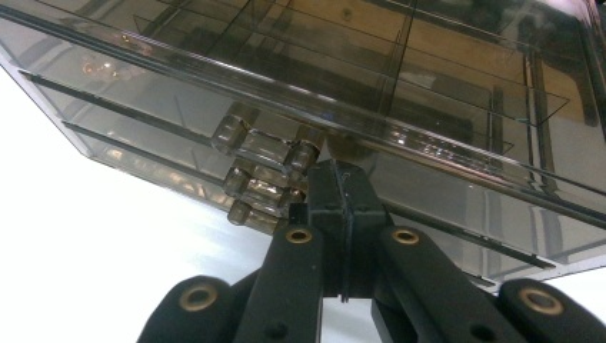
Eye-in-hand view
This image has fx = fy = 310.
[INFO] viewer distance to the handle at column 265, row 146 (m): 0.108
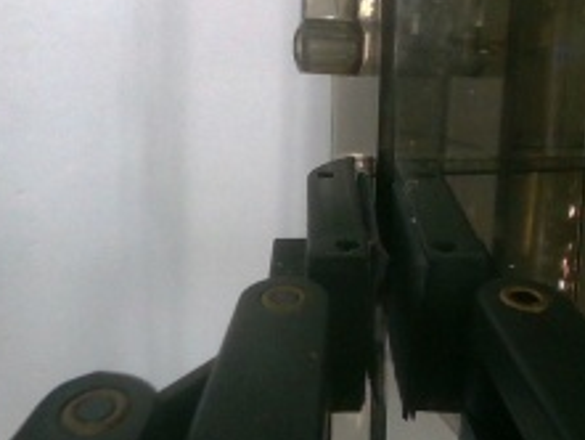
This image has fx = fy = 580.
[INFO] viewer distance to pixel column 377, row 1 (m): 0.099
